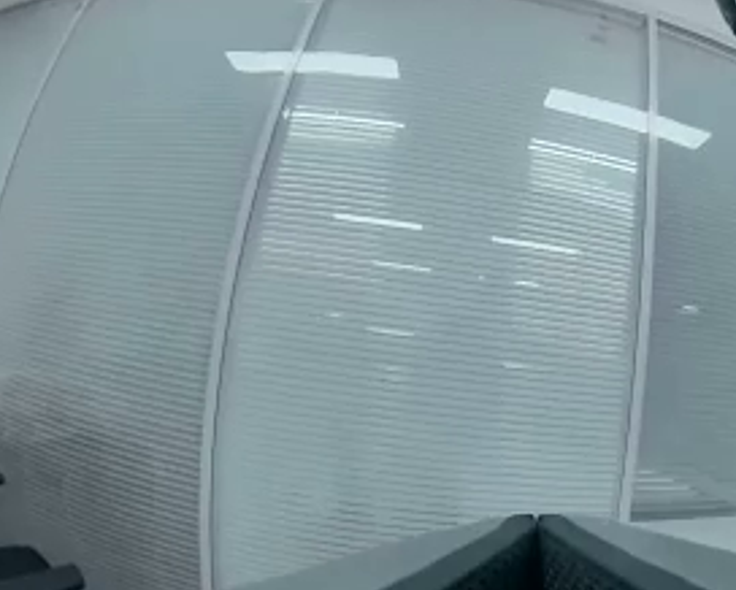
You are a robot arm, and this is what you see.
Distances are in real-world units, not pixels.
* **the spot at (374, 315) → the spot at (537, 350) length:** 41 cm
* **measured depth of the spot at (374, 315):** 104 cm
* **greater camera distance (the spot at (282, 185), the spot at (326, 531)):** The spot at (282, 185)
* **the spot at (537, 350) distance from viewpoint:** 94 cm
